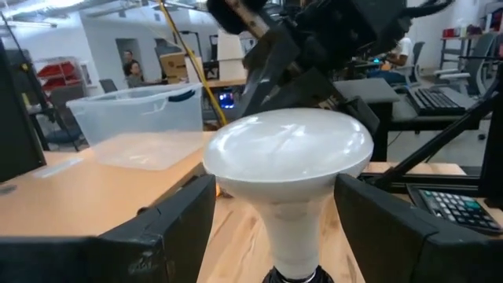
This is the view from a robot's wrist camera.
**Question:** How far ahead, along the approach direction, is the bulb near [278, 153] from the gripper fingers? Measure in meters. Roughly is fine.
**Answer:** 0.02 meters

